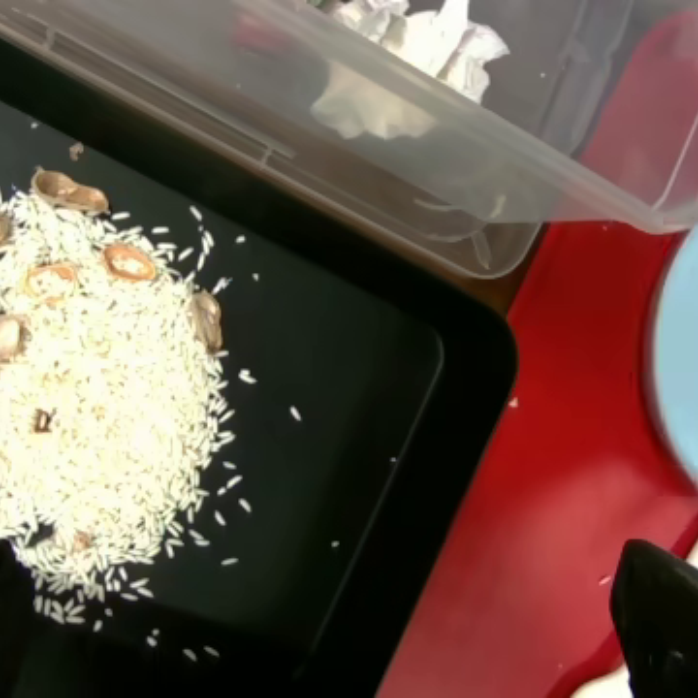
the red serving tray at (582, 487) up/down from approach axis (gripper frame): down 11.8 cm
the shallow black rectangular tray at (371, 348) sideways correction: right 2.0 cm
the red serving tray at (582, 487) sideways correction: right 12.4 cm
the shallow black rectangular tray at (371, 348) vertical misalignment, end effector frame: down 4.2 cm
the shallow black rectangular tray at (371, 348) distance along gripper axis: 16.5 cm
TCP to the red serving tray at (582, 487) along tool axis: 17.0 cm
